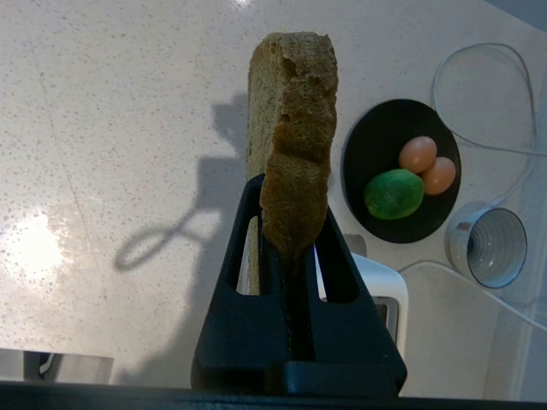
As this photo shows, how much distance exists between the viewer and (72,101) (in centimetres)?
38.3

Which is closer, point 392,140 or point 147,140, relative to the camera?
point 147,140

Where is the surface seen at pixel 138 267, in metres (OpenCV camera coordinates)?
(-0.156, 0.073, 0.418)

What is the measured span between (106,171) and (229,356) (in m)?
0.378

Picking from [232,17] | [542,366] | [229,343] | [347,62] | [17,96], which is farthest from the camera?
[542,366]

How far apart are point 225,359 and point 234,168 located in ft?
1.295

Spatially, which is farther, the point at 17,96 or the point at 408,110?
the point at 408,110

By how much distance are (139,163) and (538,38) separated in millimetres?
674

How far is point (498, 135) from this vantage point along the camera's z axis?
620 millimetres

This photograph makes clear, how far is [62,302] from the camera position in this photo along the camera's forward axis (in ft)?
1.273

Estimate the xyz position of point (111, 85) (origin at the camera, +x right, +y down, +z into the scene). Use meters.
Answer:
(-0.180, -0.133, 0.397)

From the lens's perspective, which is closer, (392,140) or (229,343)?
(229,343)

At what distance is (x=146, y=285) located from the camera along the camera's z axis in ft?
1.388

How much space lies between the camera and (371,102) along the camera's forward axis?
527 mm

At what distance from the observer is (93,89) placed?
39.1 centimetres

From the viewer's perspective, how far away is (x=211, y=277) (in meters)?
0.452

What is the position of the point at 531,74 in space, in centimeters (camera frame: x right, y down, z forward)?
(42.5, -21.6, 64.2)

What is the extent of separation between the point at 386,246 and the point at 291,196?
0.488m

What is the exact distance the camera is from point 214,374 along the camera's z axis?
0.226 ft

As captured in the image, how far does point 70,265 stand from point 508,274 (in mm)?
595

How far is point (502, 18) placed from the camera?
61.3cm

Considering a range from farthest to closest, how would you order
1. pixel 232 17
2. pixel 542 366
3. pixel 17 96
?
pixel 542 366
pixel 232 17
pixel 17 96

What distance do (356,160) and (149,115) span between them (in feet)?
0.895
